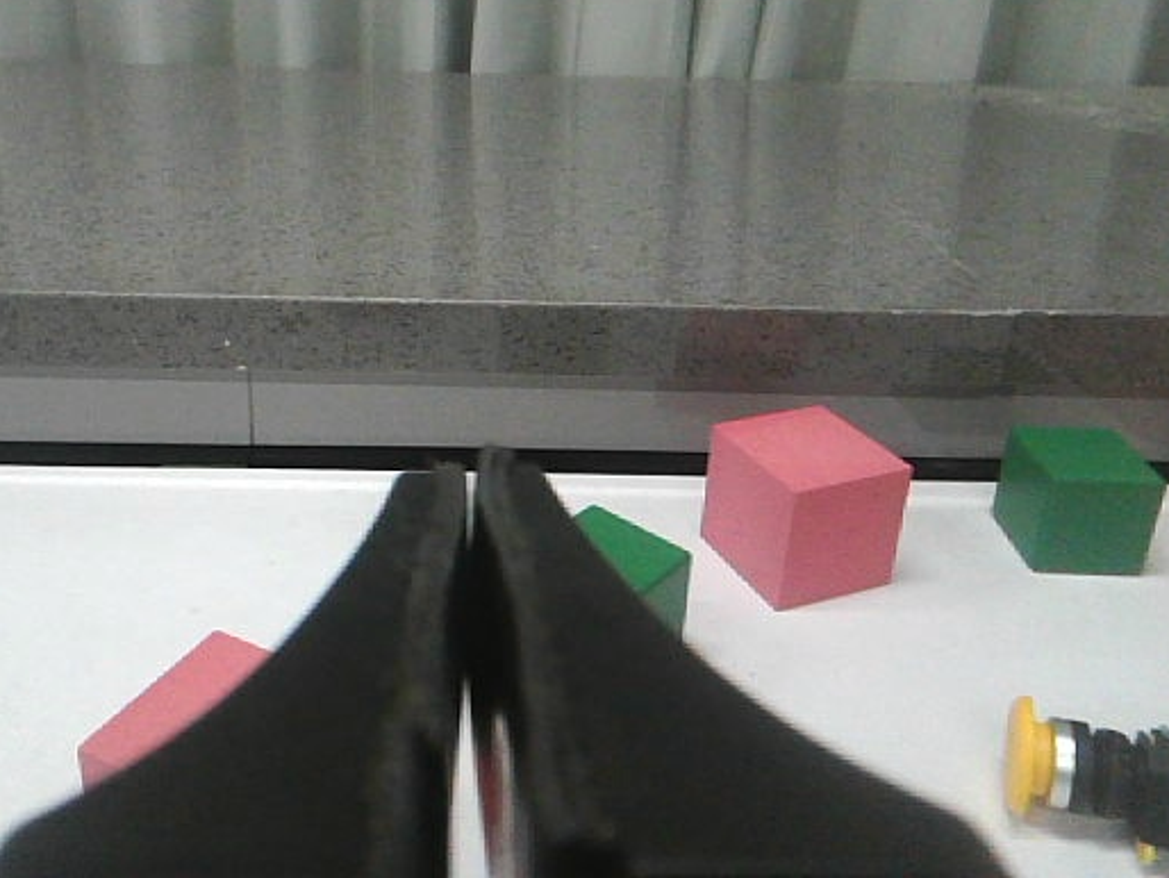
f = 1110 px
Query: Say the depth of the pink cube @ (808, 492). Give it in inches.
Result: 18.3
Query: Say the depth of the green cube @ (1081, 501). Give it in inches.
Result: 19.6
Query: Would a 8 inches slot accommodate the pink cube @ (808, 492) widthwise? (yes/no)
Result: yes
